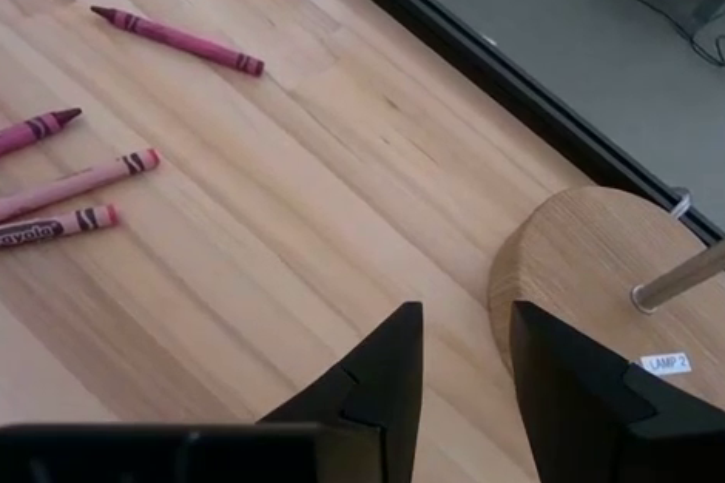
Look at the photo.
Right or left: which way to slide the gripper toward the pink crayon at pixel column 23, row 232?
Left.

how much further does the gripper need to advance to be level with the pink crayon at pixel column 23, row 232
8.7 cm.

